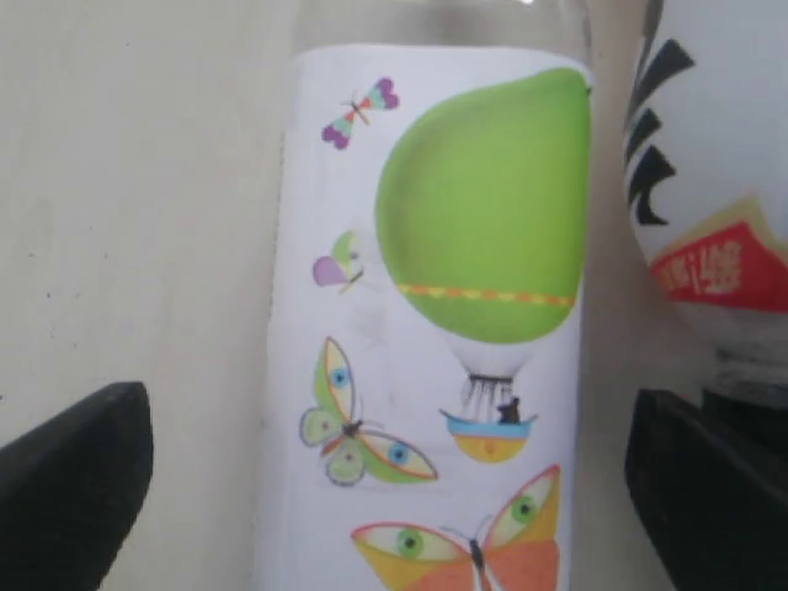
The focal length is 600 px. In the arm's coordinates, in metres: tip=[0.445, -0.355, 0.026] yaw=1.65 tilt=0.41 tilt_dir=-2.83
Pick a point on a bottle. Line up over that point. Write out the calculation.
Bottle: pixel (431, 264)
Spot straight below the gripper: (400, 429)
Offset right in the picture ≈ 0.007 m
Offset up in the picture ≈ 0.032 m
Picture right, in the arm's axes = (cos(yaw), sin(yaw)) = (cos(1.65), sin(1.65)) = (-0.079, 0.997)
Picture up, in the arm's axes = (-sin(yaw), cos(yaw)) = (-0.997, -0.079)
Move = offset right × picture right + offset up × picture up = 0.007 × (-0.079, 0.997) + 0.032 × (-0.997, -0.079) = (-0.032, 0.004) m
New position = tip + move = (0.445, -0.355) + (-0.032, 0.004) = (0.413, -0.351) m
Length of the move = √((-0.032)² + 0.004²) = 0.032 m
Lined up already (within 0.02 m)? 0.032 ≥ 0.02, so no
